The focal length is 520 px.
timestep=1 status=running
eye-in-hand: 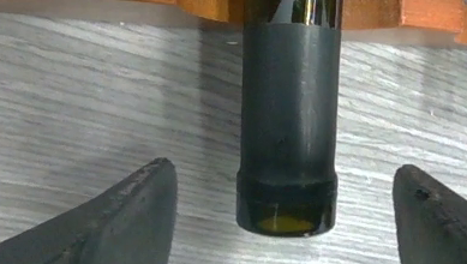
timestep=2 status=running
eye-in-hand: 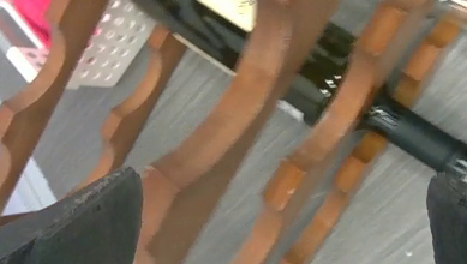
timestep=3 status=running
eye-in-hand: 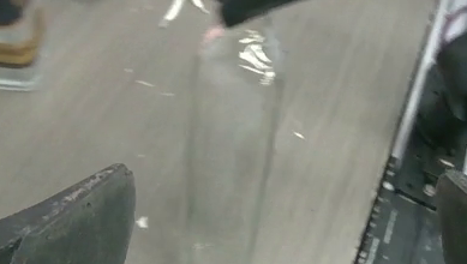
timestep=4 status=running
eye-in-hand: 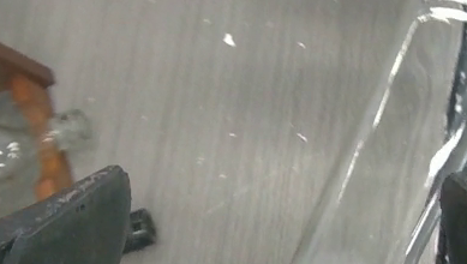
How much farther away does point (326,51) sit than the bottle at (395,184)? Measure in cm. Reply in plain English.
About 21.2 cm.
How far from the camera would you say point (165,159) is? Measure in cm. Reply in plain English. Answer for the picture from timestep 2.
It's roughly 18.2 cm from the lens.
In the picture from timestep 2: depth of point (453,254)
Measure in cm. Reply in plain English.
11.8 cm, roughly.
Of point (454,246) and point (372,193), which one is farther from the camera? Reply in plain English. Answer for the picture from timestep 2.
Point (372,193) is further away.
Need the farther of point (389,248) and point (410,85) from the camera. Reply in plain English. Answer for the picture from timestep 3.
Point (410,85) is the more distant one.
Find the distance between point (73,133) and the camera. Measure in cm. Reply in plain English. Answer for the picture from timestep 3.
51.8 cm, roughly.
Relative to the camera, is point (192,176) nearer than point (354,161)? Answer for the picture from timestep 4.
no
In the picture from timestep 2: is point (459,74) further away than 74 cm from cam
no
